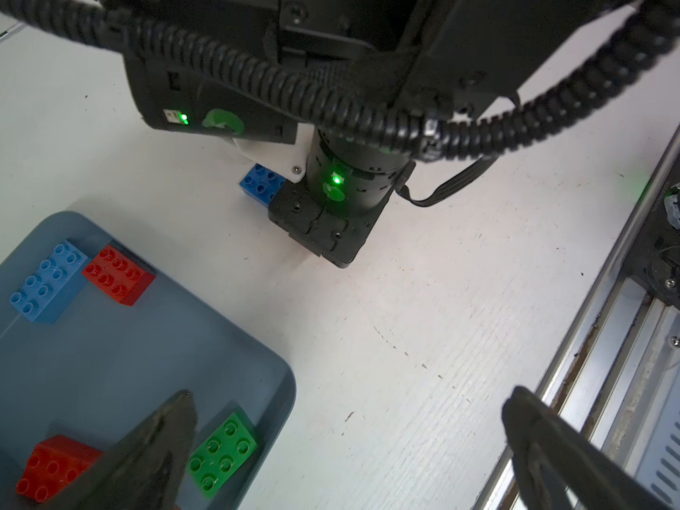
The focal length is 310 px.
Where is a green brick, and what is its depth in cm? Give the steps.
Pixel: (229, 446)
Opposite edges: (206, 439), (236, 470)
Size in the image = √((236 − 206)² + (470 − 439)²) = 43 px
Actual size ≈ 3.2 cm
Depth = focal length × actual size ÷ size in the image = 310 × 3.2 ÷ 43 = 23.1 cm
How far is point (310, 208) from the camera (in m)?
0.20
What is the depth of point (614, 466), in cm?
6.6
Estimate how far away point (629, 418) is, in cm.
27.7
